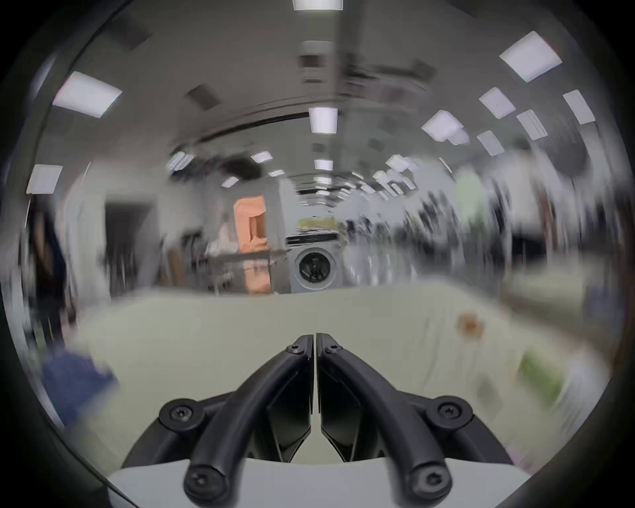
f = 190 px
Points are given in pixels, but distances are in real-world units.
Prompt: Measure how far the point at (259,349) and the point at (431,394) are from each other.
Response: That's roughly 46.4 cm.

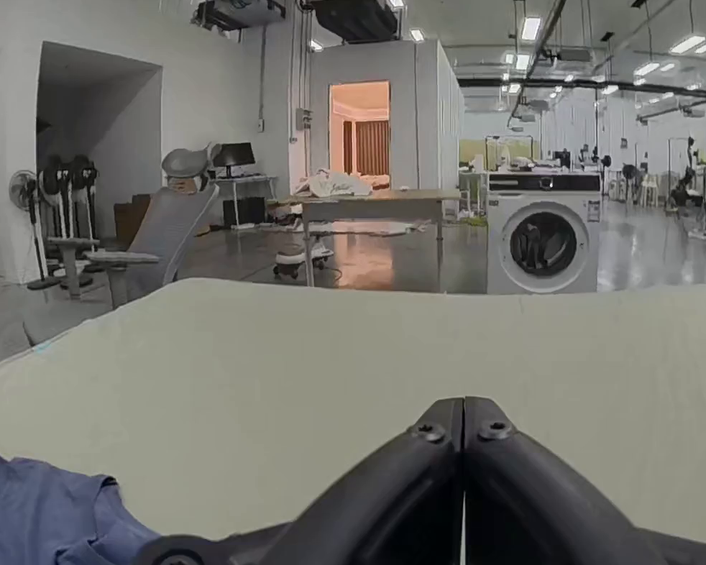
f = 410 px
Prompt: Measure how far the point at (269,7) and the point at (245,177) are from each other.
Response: That's roughly 269.0 cm.

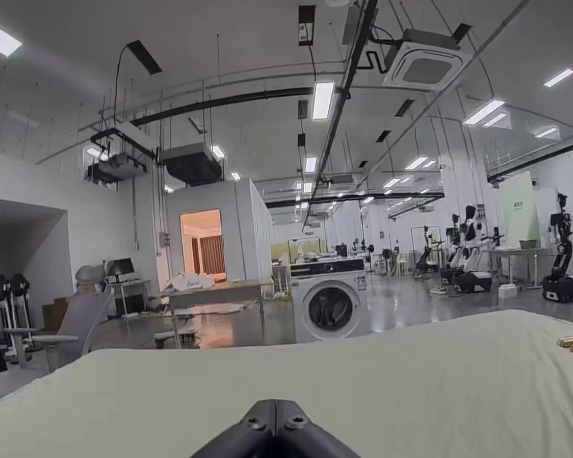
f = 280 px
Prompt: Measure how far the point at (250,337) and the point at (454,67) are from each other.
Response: That's roughly 454.1 cm.

